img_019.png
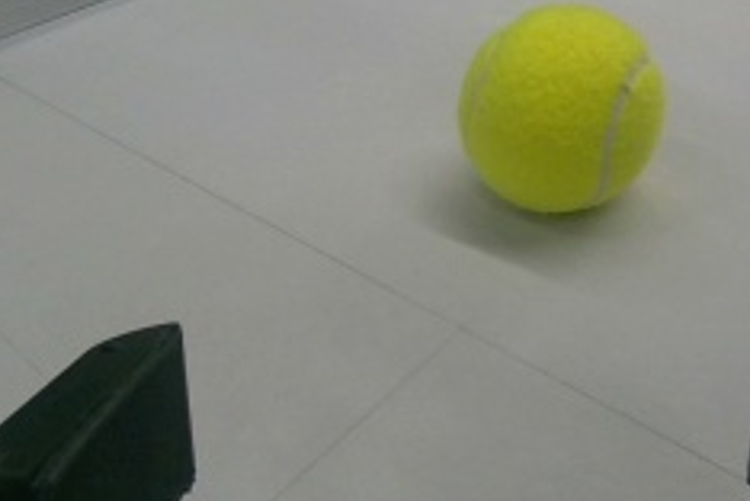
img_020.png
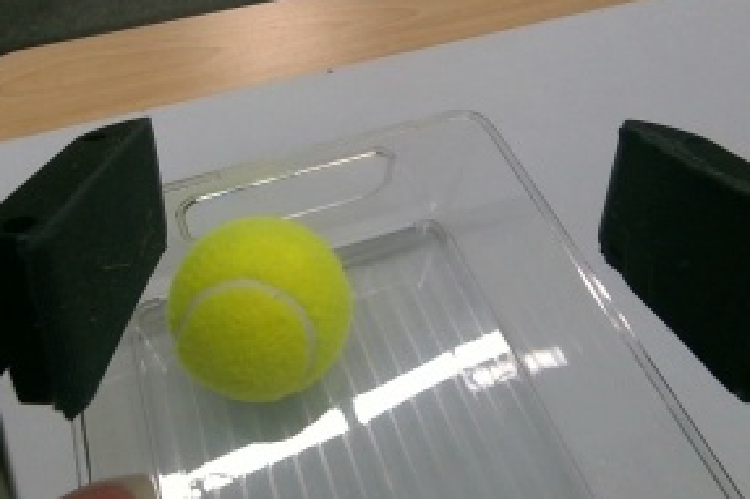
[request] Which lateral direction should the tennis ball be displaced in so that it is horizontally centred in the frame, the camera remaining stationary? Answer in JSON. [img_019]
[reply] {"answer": "left"}
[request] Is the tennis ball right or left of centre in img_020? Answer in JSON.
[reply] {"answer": "left"}
